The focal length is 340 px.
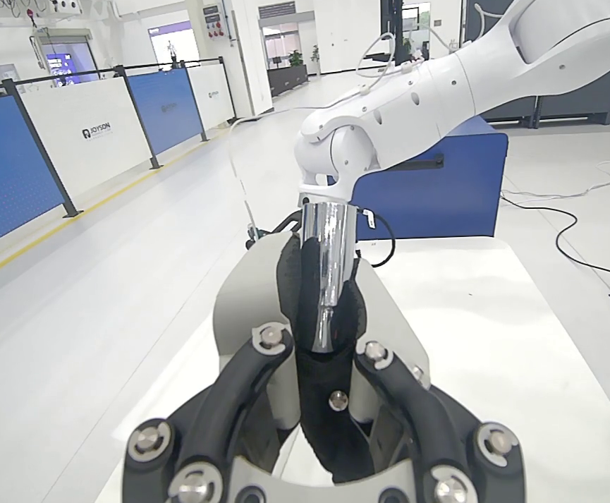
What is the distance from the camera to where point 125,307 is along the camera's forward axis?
1.806 meters

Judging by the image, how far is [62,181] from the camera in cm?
325.8

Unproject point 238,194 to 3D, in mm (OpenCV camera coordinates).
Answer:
(-606, -516, 3131)

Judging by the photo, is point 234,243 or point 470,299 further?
point 234,243

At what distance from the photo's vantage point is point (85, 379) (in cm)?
138.6

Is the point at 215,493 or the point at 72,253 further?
the point at 72,253

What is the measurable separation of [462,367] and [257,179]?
127.36 inches

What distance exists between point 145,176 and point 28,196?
139.8cm

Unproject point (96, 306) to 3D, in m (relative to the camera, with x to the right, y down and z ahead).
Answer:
(-1.138, 0.300, 1.864)

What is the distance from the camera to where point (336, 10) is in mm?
7243

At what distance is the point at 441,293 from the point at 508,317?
0.387 ft

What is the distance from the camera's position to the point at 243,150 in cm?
465.5

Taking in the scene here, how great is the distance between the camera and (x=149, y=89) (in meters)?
4.372

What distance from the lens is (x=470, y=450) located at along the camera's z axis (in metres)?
0.068

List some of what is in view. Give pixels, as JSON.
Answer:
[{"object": "cable lock", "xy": [328, 241]}]

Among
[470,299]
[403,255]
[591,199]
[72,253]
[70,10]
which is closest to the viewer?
[470,299]

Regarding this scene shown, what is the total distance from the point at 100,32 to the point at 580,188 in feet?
26.441

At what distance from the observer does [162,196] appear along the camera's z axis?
3410 millimetres
